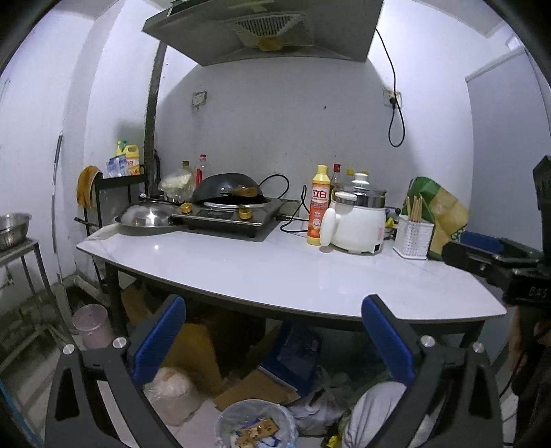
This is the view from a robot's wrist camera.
What's the camera depth reading for the surface at (255,278), in millimeters? Reply in plain English.
The surface at (255,278) lies at roughly 425 mm from the camera.
How much distance separates the camera from the surface at (298,245), in millimeters? Reply in plain English.
In camera coordinates, the surface at (298,245) has a depth of 629 mm.
distance from camera to the surface at (141,380), in millimeters? Reply in plain English.
As far as I can tell, the surface at (141,380) is 58 mm from the camera.
